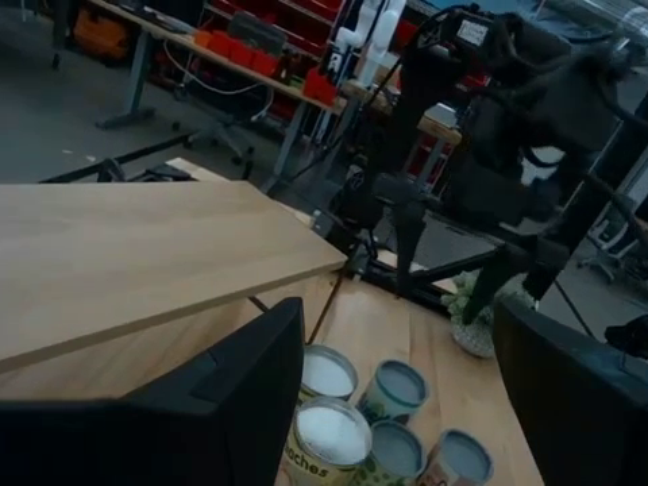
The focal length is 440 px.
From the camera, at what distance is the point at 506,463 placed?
0.539m

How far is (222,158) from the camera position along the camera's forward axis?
11.311ft

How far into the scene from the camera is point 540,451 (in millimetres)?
81

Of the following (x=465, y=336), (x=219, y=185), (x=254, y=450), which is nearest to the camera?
(x=254, y=450)

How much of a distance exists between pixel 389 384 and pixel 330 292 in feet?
0.932

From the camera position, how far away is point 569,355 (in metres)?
0.071

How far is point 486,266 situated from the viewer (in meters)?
0.389

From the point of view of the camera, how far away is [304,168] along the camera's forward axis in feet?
11.899

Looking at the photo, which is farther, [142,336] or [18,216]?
[142,336]

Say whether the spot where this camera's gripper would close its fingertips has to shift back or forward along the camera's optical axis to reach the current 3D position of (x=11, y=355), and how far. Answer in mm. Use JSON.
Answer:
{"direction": "forward", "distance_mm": 155}

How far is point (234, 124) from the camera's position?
12.731 feet

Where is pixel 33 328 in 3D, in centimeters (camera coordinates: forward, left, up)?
(28.4, 17.7, -5.3)

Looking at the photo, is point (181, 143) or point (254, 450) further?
point (181, 143)

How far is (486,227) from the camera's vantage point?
37.1 cm

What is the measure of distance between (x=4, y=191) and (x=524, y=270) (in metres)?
0.449

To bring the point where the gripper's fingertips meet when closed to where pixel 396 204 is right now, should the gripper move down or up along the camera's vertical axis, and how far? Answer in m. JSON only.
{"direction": "up", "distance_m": 0.053}

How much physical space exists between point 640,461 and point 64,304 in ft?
1.093

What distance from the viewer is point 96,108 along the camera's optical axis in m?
3.350

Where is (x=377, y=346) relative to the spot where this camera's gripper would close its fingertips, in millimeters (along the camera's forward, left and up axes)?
(549, -61, -137)

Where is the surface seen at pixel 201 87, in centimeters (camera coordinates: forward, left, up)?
(337.8, 90.6, 116.9)

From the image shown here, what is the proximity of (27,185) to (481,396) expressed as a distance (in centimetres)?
62.1

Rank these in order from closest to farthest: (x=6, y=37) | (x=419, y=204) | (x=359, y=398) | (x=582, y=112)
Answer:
(x=582, y=112), (x=419, y=204), (x=359, y=398), (x=6, y=37)

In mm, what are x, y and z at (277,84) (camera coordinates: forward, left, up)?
(2864, 294, 1024)

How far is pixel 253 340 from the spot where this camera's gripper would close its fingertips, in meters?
0.044

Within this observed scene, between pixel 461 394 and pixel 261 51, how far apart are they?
276.9 cm

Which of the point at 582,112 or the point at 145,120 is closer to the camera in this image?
the point at 582,112

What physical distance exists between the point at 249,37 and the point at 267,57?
355 millimetres
